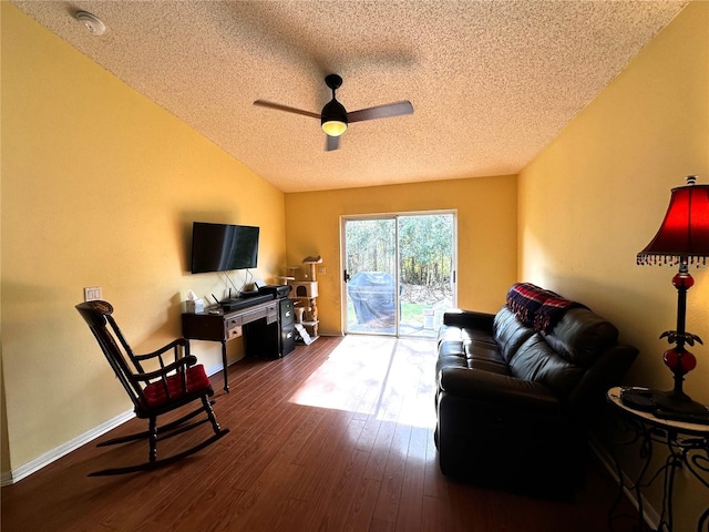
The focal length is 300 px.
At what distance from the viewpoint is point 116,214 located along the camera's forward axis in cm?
245

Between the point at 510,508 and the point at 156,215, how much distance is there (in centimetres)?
339

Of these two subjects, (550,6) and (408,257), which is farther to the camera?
(408,257)

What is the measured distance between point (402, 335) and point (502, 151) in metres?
2.85

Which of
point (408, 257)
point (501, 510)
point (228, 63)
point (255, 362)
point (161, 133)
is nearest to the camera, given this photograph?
point (501, 510)

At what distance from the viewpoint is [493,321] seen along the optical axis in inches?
127

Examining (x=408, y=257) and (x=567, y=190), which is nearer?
(x=567, y=190)

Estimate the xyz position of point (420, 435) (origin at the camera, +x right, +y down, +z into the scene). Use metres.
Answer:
(0.49, 1.25, 2.24)

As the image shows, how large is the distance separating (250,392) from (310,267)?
2.22 m

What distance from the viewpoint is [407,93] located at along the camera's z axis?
8.13 ft

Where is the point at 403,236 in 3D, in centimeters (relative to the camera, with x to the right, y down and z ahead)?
(75, -45, 458)

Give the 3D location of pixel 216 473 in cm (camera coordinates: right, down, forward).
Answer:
(-86, 130, 189)

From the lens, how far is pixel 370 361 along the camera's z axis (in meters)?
3.71

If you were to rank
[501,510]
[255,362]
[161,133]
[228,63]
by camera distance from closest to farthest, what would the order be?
[501,510] → [228,63] → [161,133] → [255,362]

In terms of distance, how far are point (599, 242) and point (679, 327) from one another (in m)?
1.09

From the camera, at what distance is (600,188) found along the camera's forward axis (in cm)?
206

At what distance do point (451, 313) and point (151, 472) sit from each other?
9.61 ft

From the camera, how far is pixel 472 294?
14.2 feet

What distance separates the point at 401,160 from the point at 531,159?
4.89ft

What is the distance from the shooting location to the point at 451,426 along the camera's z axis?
1705mm

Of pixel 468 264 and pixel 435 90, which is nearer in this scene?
pixel 435 90

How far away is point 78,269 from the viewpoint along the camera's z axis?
7.16 feet

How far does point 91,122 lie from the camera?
2.26 meters
